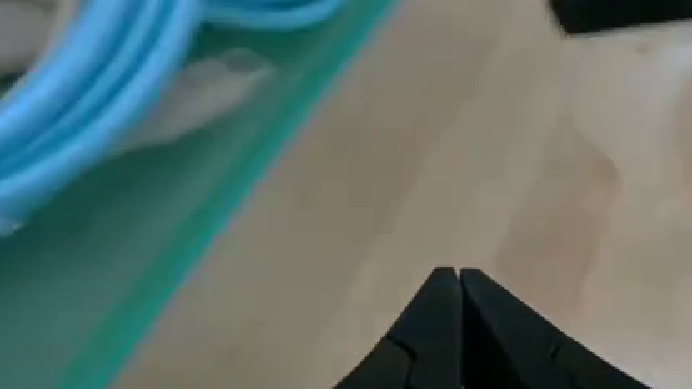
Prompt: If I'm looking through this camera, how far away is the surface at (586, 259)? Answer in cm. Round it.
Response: 24 cm

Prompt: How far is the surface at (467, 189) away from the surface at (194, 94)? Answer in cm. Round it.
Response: 11 cm

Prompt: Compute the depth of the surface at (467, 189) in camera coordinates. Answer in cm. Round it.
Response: 22 cm

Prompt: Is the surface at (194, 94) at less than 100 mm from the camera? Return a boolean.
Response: false

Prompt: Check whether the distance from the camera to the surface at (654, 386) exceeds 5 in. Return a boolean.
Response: true

